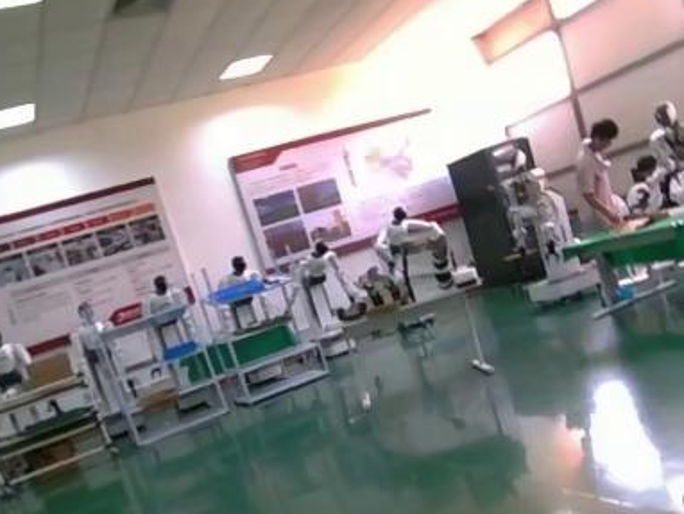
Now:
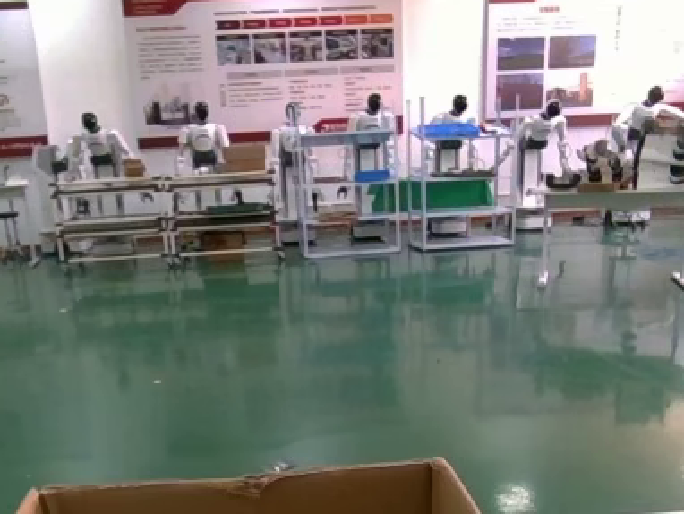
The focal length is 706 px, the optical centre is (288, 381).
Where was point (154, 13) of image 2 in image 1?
out of view
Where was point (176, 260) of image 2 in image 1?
[7, 490]
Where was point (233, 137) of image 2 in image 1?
[33, 350]
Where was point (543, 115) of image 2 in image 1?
[314, 254]
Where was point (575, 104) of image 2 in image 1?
[338, 237]
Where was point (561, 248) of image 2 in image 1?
[370, 362]
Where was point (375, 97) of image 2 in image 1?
[160, 279]
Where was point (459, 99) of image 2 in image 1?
[236, 260]
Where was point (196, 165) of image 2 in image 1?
[2, 389]
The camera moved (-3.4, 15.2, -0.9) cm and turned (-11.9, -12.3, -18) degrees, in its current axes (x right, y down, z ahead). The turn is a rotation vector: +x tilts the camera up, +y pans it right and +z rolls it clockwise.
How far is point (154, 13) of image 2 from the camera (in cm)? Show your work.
Same point in image 1: out of view, so can't triangulate
Depth by eye ~ 636.2 cm
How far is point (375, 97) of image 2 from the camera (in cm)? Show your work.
Same point in image 1: (160, 279)
Lens distortion: small
Corrected for the turn = (160, 279) rotated by (11.9, 12.3, 18) degrees = (371, 113)
Shift in y = 113 - 97 = 16 px
Pixels from centre = 113 - 381 = -268 px
Depth = (focal length * move down - pixels from centre * move ahead) / shift = (706 * 15.2 - (-268) * (-0.9)) / 16 = (10731.2 - 241.2) / 16 = 10490 / 16 = 655.6 cm
